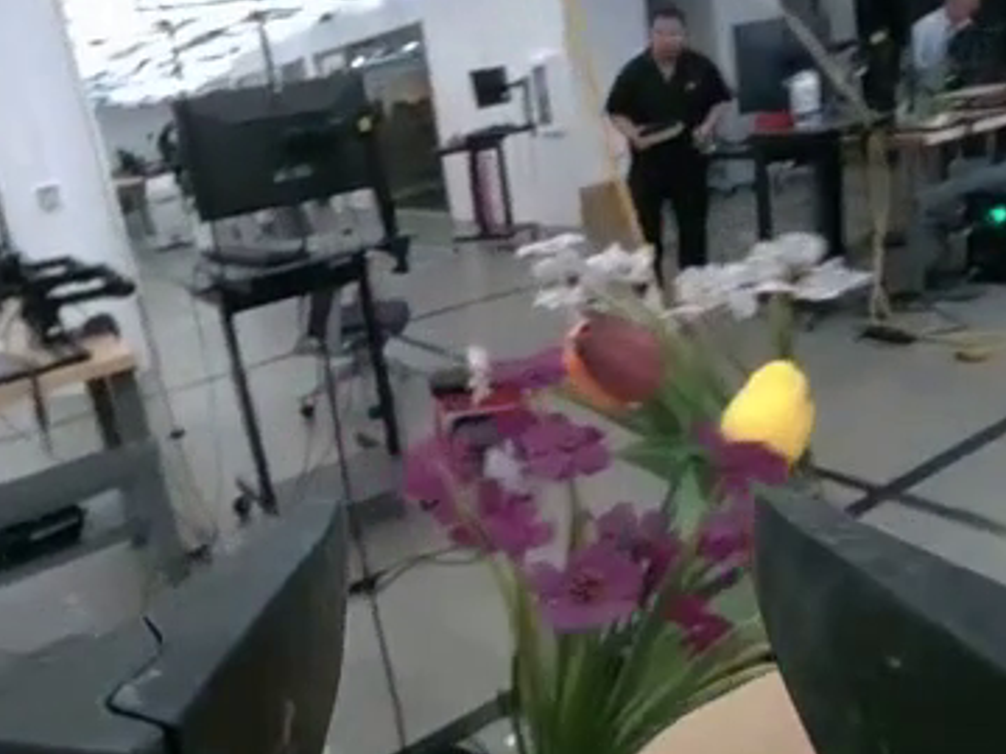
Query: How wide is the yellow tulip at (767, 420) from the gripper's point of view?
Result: about 3.4 cm
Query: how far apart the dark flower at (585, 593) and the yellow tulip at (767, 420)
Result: about 13.5 cm
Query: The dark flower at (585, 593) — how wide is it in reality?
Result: about 3.6 cm
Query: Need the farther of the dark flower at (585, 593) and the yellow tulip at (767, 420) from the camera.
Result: the yellow tulip
